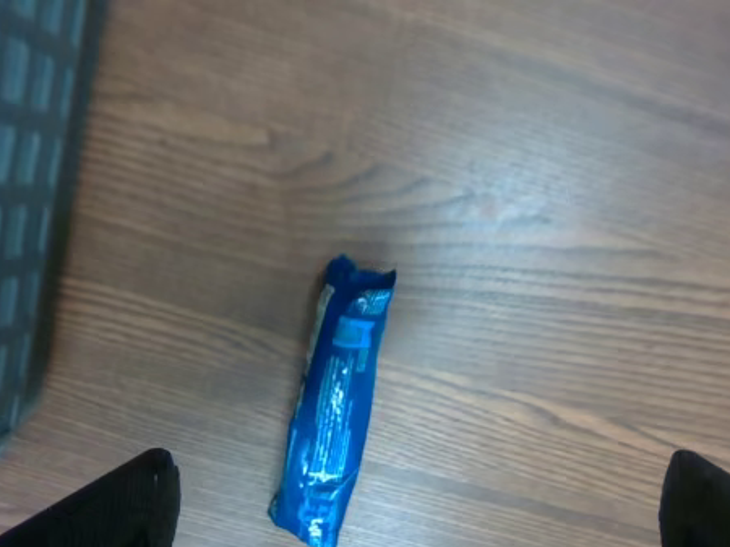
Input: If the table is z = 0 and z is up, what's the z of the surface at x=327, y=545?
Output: Its height is 3.9 cm.
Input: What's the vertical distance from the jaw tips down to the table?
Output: The drop is 25.4 cm.
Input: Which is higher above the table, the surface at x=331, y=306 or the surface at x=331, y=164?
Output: The surface at x=331, y=306 is higher.
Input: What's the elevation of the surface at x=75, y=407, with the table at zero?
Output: Its height is 0.0 cm.
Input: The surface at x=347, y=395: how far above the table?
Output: It's 4.0 cm up.
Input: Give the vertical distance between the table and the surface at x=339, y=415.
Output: It's 4.0 cm up.
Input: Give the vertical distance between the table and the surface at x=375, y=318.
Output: Its height is 4.2 cm.
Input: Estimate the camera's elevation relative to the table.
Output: It's 34.3 cm up.
